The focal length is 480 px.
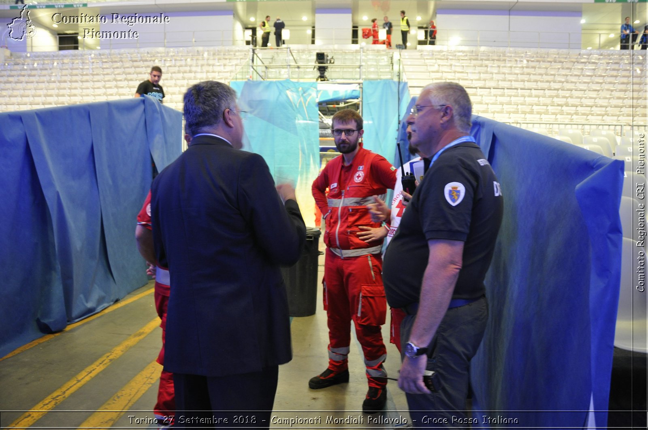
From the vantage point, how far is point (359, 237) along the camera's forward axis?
140 inches

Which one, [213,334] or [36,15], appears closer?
[213,334]

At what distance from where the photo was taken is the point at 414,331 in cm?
182

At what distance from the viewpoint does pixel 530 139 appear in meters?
2.36

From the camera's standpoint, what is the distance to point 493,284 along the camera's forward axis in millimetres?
2781

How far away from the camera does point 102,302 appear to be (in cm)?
568

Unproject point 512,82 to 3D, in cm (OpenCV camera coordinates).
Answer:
(736, -518, 1862)

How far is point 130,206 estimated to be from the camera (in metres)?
6.46

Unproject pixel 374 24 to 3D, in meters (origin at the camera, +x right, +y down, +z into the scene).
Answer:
(2.56, -9.75, 24.44)

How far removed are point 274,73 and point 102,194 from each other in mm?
13546

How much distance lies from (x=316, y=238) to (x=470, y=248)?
3.60 m

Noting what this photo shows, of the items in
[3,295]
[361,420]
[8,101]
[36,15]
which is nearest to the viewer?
[361,420]

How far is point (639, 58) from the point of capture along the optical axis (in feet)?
64.5

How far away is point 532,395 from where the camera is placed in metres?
2.03

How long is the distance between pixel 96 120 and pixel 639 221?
18.3ft

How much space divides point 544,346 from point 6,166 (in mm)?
4654

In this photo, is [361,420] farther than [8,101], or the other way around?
[8,101]

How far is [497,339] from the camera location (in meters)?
2.62

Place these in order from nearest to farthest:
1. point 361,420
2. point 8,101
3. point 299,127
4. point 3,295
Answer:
point 361,420 < point 3,295 < point 299,127 < point 8,101

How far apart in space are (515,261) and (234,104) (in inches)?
62.1

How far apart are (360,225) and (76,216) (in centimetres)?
345

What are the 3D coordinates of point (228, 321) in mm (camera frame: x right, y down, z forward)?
(-360, 400, 1792)

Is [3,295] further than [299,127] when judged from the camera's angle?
No
